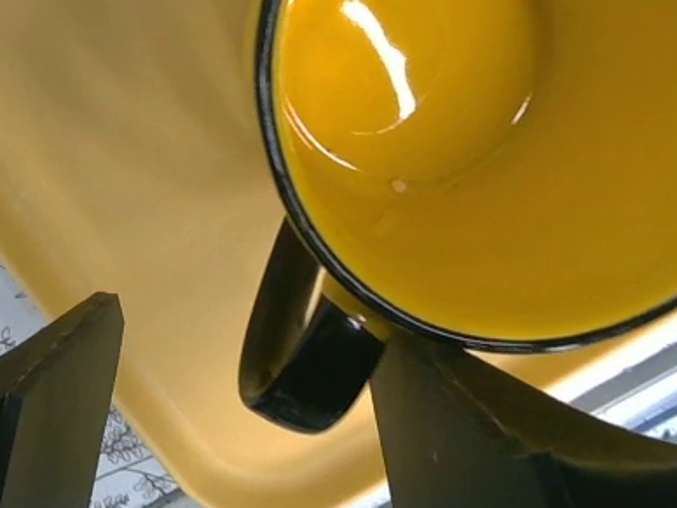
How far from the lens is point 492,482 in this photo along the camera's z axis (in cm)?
7.8

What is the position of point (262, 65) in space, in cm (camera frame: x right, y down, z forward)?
(-1.0, -2.4, 8.4)

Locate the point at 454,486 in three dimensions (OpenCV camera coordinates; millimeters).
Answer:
(15, 30, 93)

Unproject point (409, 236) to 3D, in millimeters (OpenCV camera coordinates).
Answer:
(15, -4, 147)

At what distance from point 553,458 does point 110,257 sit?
0.141 meters

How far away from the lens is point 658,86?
0.426 feet

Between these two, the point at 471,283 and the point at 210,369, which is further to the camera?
the point at 210,369

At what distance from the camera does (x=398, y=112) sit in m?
0.163

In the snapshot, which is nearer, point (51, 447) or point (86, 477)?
point (51, 447)

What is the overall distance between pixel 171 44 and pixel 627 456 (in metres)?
0.138

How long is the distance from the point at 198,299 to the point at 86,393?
7.0 cm

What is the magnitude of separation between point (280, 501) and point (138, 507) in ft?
0.149

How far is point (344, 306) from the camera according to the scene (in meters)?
0.118

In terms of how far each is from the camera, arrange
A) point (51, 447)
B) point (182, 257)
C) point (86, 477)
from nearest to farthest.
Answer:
1. point (51, 447)
2. point (86, 477)
3. point (182, 257)

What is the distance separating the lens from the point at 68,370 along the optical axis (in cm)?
10.9

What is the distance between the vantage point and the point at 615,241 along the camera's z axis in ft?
0.410

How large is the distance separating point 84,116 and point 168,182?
0.090ft

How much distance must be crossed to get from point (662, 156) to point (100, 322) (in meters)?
0.109

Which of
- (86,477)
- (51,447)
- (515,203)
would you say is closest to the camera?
(51,447)

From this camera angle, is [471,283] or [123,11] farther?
[123,11]

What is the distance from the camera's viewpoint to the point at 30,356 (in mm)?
103

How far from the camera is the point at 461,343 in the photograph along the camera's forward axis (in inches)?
4.31

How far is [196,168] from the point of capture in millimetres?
176
